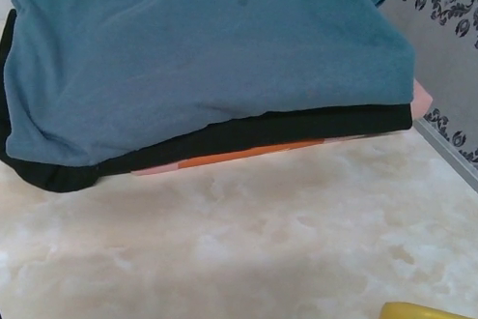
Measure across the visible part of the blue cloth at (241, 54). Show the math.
Actual size ~ 26.0 cm
Endpoints: (9, 54), (412, 54)
Size in pixels = 412 - 9 = 403 px
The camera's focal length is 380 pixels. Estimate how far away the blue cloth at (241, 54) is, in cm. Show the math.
Depth = focal length * actual size / size in pixels = 380 * 26.0 / 403 = 24.5 cm
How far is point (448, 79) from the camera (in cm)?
34.7
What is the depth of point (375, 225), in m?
0.228
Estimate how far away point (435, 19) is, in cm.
35.6
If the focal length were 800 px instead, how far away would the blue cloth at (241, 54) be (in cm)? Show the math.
Depth = focal length * actual size / size in pixels = 800 * 26.0 / 403 = 51.6 cm
